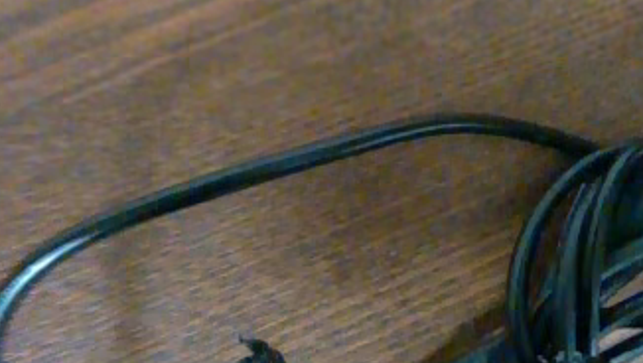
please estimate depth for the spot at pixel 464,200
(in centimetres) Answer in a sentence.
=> The distance between the camera and the spot at pixel 464,200 comes out to 12.0 cm.
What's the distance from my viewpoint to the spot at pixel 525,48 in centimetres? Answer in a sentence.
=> In this image, the depth of the spot at pixel 525,48 is roughly 11.8 cm.
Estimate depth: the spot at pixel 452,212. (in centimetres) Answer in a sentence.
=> Relative to the camera, the spot at pixel 452,212 sits at a depth of 12.0 cm.
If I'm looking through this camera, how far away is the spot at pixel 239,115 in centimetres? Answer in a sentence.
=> The z-distance from the camera to the spot at pixel 239,115 is 12.1 cm.
